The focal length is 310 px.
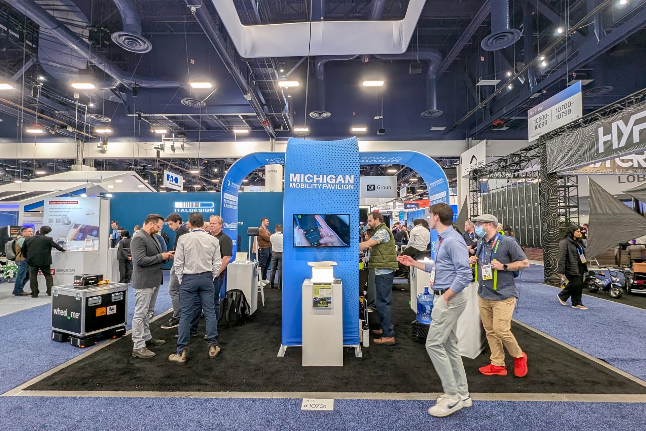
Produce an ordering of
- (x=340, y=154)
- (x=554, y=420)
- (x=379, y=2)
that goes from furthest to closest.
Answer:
(x=379, y=2) > (x=340, y=154) > (x=554, y=420)

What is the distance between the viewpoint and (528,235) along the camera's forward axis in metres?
15.0

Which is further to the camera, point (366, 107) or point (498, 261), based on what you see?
point (366, 107)

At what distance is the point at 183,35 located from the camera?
9523 millimetres

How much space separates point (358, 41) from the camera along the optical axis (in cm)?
555

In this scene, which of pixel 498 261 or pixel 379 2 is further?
pixel 379 2

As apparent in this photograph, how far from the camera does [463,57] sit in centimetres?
1120

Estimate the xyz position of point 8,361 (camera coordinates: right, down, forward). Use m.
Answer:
(-3.48, 1.62, 3.43)

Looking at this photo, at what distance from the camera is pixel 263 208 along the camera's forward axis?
38.3 ft

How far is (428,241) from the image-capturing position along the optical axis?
6.20 m

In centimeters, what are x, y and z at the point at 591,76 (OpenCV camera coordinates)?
(792, -410, 914)

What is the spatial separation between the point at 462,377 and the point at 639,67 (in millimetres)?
11787

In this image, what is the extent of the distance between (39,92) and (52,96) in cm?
161

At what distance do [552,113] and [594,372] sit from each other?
5896mm

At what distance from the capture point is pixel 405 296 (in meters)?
7.00

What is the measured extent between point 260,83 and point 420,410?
10095mm

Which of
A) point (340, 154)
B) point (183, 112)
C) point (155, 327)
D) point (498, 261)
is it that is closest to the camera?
point (498, 261)

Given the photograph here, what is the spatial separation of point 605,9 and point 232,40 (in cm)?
812

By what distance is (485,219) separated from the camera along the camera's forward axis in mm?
3186

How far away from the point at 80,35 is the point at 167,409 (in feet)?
30.7

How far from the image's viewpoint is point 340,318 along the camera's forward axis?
335cm

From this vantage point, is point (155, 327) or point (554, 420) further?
point (155, 327)

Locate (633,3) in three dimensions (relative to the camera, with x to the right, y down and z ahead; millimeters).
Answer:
(6235, -4244, 6227)
